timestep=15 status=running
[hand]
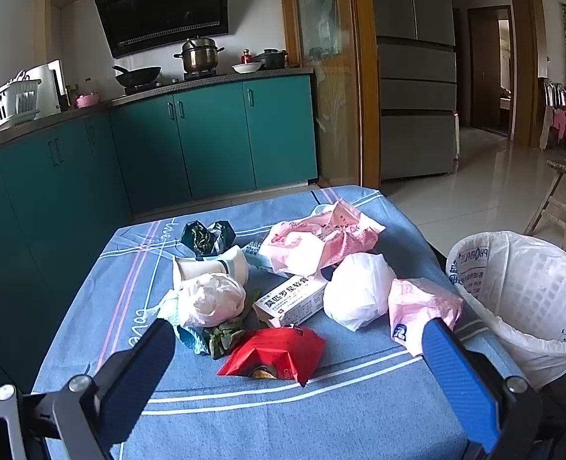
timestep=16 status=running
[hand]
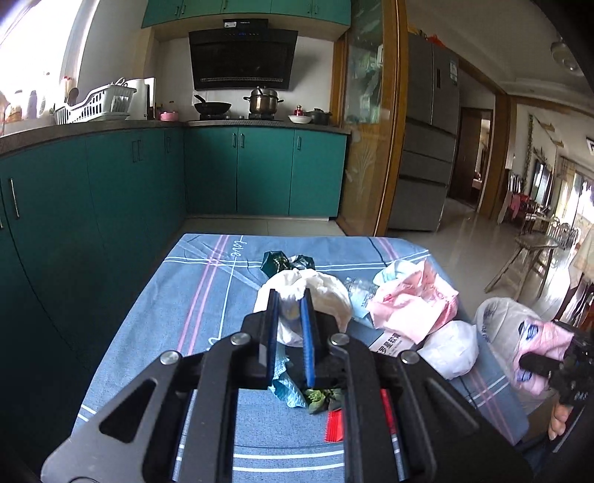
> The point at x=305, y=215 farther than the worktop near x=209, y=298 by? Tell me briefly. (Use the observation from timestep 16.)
Depth difference is 1.611 metres.
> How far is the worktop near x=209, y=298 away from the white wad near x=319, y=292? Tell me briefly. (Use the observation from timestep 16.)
0.226 metres or so.
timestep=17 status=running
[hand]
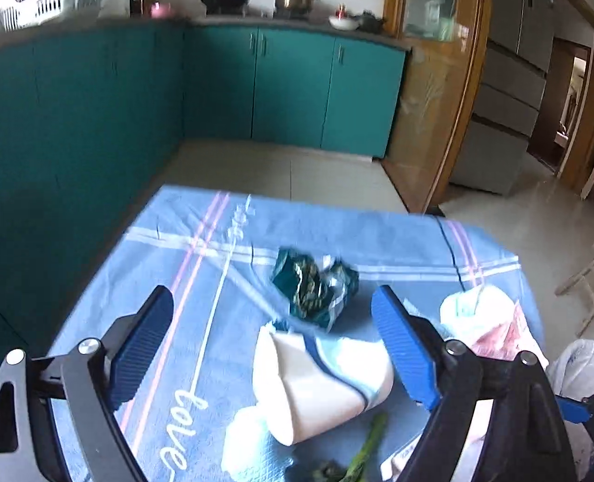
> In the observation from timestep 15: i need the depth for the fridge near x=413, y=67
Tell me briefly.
Looks like 1.656 metres.
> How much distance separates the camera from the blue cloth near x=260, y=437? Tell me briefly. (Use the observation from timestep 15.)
0.201 metres from the camera.
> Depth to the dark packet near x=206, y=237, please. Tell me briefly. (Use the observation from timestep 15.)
0.430 metres.
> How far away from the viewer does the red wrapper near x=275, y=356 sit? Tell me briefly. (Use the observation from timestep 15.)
I'd say 0.241 metres.
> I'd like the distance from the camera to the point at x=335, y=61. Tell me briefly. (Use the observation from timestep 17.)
I'd say 1.346 metres.
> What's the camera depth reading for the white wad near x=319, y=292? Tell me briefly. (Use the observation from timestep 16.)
0.135 metres, roughly.
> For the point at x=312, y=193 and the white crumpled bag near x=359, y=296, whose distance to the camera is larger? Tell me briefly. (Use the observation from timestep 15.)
It would be the point at x=312, y=193.
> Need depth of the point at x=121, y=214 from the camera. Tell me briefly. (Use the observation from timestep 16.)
Maybe 0.778 metres.
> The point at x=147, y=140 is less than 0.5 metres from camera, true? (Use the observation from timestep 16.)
No
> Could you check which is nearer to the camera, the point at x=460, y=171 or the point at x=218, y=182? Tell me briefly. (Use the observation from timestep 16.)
The point at x=218, y=182, by the look of it.
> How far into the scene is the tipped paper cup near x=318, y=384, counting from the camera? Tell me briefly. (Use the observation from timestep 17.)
About 0.163 metres from the camera.
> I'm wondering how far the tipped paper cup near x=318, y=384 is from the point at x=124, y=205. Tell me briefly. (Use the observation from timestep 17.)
My estimate is 1.114 metres.
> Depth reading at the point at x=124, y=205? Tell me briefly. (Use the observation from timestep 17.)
I'd estimate 0.997 metres.
